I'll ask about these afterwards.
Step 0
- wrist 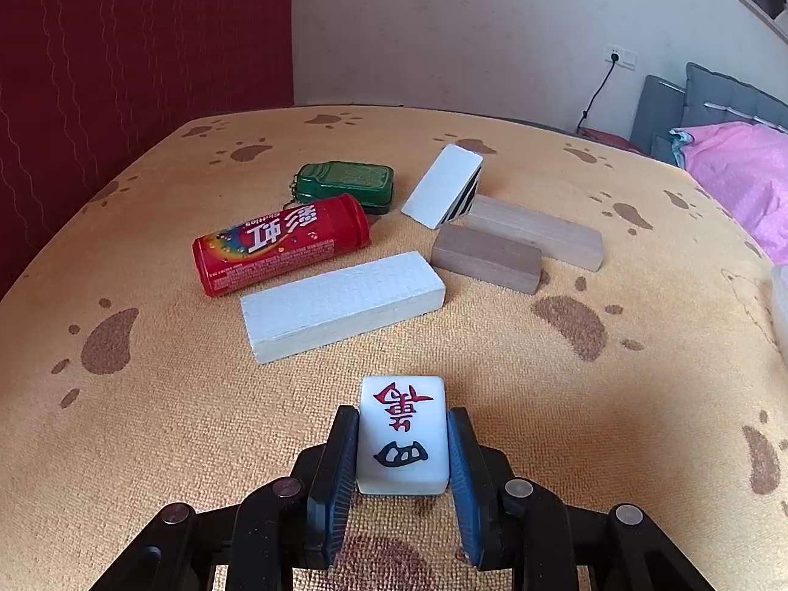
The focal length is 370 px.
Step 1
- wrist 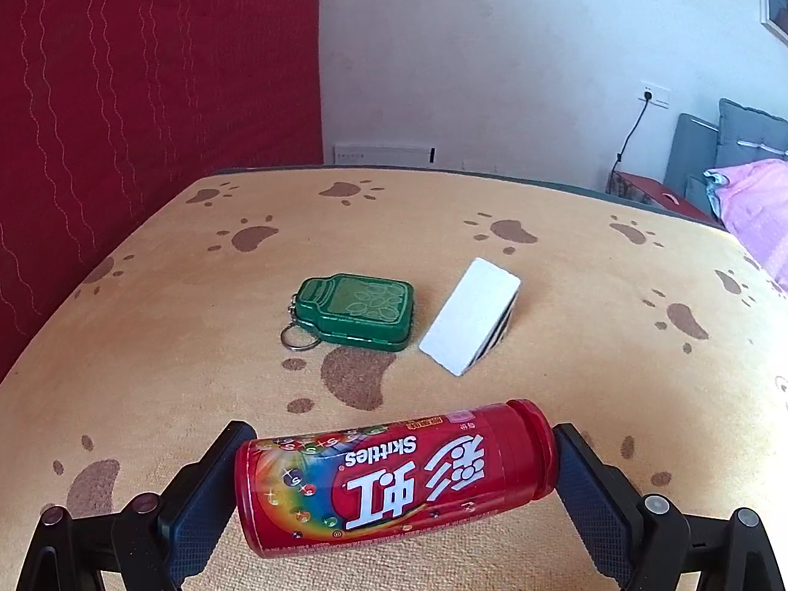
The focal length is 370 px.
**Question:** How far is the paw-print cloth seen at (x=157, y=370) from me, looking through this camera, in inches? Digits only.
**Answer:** 7.1

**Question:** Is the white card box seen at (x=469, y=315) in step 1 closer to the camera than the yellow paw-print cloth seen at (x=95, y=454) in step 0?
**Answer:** No.

